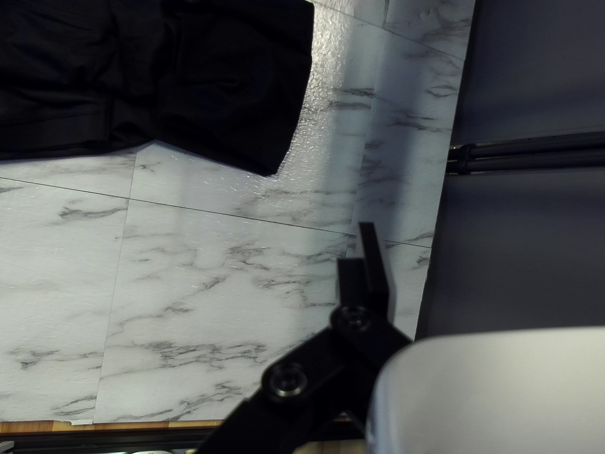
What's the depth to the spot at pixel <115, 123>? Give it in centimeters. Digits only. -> 50.3
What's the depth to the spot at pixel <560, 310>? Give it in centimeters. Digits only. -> 53.8
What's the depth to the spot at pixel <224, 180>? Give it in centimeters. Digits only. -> 58.1
